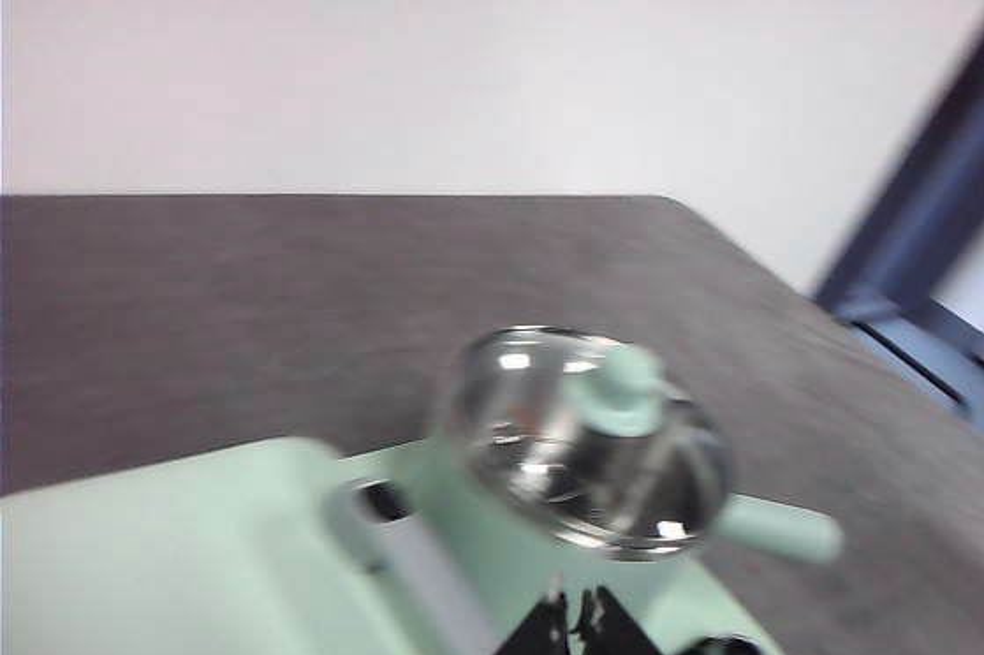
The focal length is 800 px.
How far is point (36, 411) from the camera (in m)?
0.464
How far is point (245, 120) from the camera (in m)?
0.679
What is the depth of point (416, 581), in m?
0.320
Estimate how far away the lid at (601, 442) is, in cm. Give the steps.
Physical span ≈ 15.2 cm
Endpoints: (465, 352), (714, 518)
Span in pixels = √((714 − 465)² + (518 − 352)²) = 299 px
Distance = focal length × physical span / span in pixels = 800 × 15.2 / 299 = 40.7 cm
